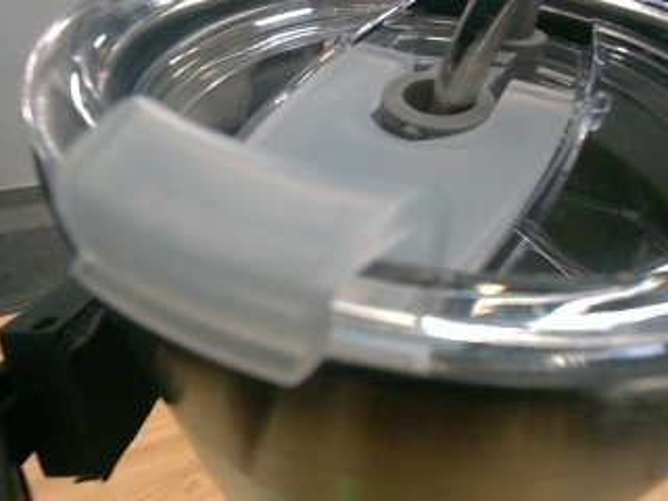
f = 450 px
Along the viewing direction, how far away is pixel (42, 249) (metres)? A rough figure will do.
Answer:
The camera is separated from pixel (42, 249) by 1.45 metres.
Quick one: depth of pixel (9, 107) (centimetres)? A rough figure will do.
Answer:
From the lens, pixel (9, 107) is about 140 centimetres away.
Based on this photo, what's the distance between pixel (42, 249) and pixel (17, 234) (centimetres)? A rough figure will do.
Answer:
distance from pixel (42, 249) to pixel (17, 234) is roughly 13 centimetres
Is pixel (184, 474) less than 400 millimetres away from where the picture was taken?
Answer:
Yes.
